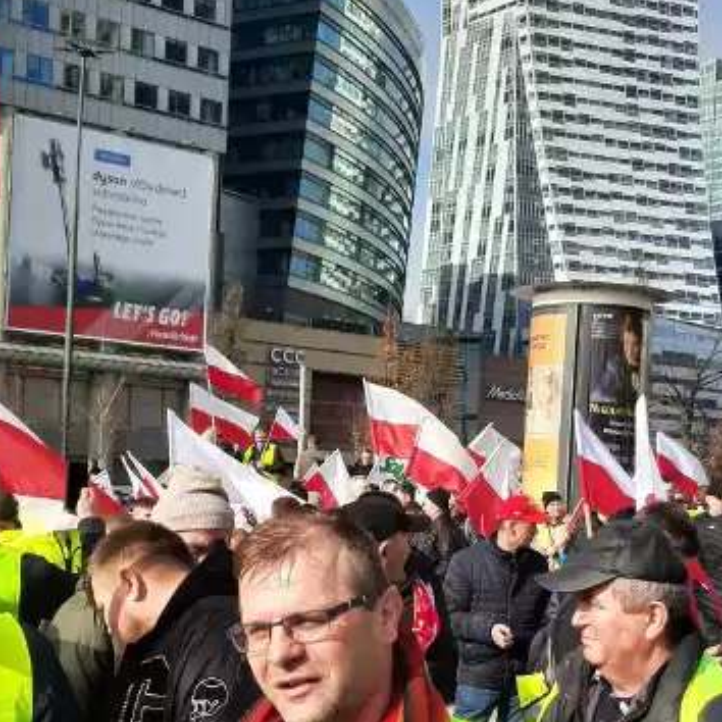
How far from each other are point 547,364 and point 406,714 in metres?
25.2

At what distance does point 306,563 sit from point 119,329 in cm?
4729

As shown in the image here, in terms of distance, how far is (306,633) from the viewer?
6.55 ft

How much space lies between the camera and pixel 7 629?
2.98 m

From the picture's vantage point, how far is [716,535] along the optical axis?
9409mm

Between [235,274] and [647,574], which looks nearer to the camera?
[647,574]

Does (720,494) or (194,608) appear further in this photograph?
(720,494)

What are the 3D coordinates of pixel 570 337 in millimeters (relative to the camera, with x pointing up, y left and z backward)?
(483, -4354, -26419)

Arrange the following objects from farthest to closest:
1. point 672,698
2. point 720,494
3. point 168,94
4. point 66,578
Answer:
1. point 168,94
2. point 720,494
3. point 66,578
4. point 672,698

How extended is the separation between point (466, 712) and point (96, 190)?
4206cm

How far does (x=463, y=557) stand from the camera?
8209 mm

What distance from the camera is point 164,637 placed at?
385 centimetres

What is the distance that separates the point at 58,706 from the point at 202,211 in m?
47.3

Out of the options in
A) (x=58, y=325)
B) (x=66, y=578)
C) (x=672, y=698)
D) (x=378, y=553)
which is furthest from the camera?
(x=58, y=325)

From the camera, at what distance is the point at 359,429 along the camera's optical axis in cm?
6478

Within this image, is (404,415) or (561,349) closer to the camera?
(404,415)

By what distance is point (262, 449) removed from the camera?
1955 cm

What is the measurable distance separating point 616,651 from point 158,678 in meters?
1.43

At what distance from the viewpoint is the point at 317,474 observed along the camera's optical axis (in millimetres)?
14257

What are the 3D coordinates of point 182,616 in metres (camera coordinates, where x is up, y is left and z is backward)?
(-0.78, 0.55, -3.86)

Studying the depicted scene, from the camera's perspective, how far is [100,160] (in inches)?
1887

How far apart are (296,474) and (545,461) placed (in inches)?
356

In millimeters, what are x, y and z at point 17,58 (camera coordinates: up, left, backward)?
(13996, 15949, -60957)
